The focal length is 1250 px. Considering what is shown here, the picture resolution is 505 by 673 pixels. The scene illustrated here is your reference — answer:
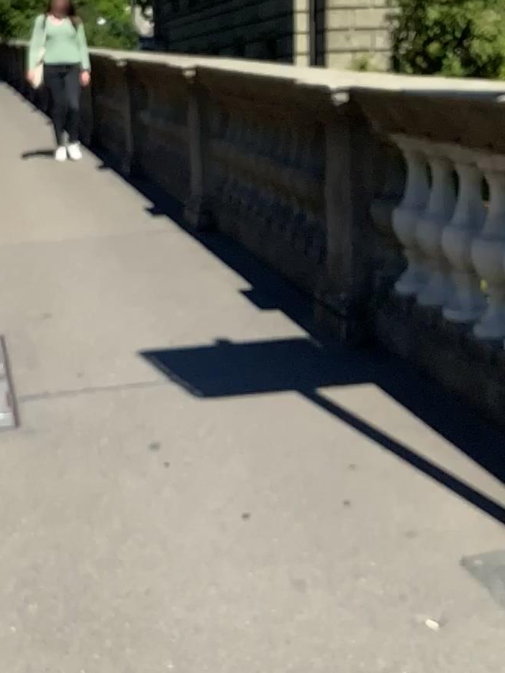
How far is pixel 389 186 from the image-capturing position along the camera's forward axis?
192 inches

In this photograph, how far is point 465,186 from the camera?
168 inches

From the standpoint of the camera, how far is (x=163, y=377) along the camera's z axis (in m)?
4.71

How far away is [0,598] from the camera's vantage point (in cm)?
298

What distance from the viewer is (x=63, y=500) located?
3.58 meters

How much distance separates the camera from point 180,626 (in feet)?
9.22

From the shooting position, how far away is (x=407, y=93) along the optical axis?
4.34 metres

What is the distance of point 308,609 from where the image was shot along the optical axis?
2857mm

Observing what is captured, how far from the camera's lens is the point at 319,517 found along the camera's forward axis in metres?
3.38
